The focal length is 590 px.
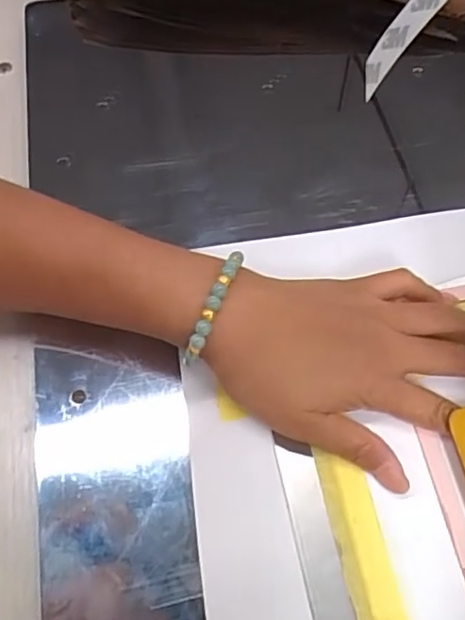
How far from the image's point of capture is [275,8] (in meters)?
0.478

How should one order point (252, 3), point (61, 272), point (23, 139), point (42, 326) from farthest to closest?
point (252, 3) > point (23, 139) > point (42, 326) > point (61, 272)

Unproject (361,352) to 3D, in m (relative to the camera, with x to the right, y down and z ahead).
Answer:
(0.067, 0.022, 0.305)

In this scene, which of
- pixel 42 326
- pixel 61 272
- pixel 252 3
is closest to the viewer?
pixel 61 272

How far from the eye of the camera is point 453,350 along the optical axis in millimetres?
314

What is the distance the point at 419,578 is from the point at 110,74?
1.484 ft

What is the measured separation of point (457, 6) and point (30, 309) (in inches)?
15.50

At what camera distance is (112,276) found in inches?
11.64

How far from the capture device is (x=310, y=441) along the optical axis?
1.007 feet

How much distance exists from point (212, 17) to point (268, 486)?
1.261 feet

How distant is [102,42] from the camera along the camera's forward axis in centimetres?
51.5

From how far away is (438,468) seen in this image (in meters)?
0.311

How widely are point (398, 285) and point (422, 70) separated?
20.8 centimetres

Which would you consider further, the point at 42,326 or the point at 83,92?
the point at 83,92

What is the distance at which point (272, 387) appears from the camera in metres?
0.291

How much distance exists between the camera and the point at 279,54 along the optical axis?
529 millimetres

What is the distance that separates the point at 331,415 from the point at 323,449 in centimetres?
2.0

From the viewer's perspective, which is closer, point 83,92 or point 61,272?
point 61,272

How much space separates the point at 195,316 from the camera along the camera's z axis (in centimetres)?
29.0

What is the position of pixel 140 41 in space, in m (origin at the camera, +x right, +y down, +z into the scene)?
(-0.081, -0.237, 0.514)

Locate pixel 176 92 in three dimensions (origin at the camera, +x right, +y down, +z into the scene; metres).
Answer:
(-0.050, -0.198, 0.531)

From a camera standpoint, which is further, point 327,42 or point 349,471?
point 327,42

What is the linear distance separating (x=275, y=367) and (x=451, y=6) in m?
0.346
